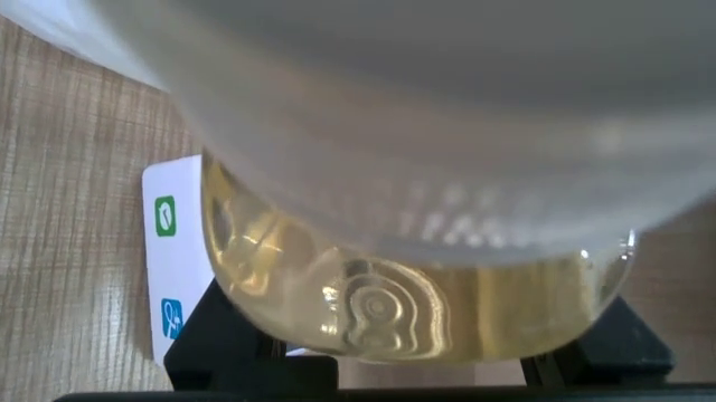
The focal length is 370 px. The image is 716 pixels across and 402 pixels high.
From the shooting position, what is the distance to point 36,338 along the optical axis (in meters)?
0.144

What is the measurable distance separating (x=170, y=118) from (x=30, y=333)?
0.111 meters

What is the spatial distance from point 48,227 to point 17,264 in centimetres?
1.7

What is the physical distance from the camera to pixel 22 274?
0.143 meters

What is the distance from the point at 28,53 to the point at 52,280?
0.311ft

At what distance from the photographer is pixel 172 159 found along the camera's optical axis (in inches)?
7.43

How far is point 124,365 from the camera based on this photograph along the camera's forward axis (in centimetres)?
16.6

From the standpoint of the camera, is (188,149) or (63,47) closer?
(63,47)

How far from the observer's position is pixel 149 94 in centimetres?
18.3

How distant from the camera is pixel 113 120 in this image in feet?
0.561

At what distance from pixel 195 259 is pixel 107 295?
2.05 inches

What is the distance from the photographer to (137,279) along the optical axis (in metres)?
0.172

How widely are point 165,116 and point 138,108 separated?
0.49 inches

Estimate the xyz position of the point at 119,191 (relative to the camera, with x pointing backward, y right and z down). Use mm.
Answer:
(-170, -112, -3)

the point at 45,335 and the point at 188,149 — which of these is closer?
the point at 45,335

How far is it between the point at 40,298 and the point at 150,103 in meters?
0.099

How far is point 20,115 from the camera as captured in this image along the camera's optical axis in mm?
146

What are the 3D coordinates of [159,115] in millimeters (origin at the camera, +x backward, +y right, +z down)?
(-186, -102, -43)

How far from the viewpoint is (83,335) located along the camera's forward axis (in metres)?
0.155

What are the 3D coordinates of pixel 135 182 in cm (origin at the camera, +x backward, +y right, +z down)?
(-17.5, -10.7, -0.8)
